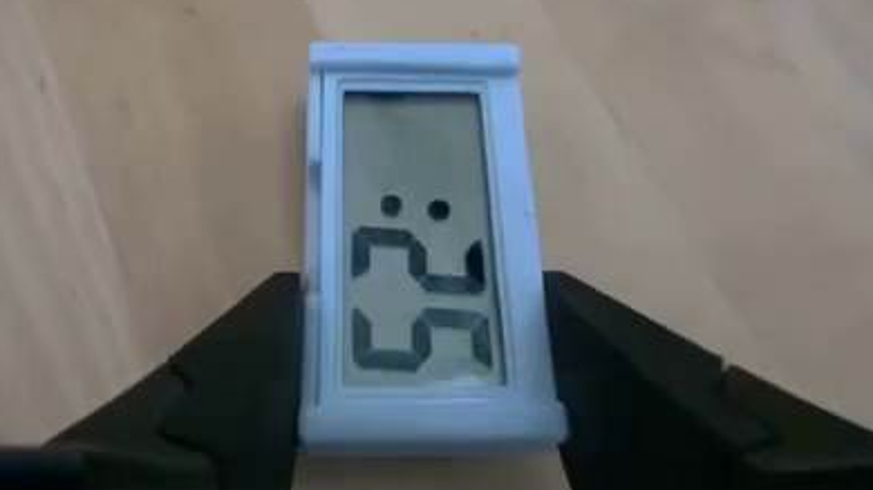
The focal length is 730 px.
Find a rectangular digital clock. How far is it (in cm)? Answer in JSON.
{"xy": [426, 372], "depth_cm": 9.5}
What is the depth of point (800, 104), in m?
0.147
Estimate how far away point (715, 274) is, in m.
0.127
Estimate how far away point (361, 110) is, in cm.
11.3
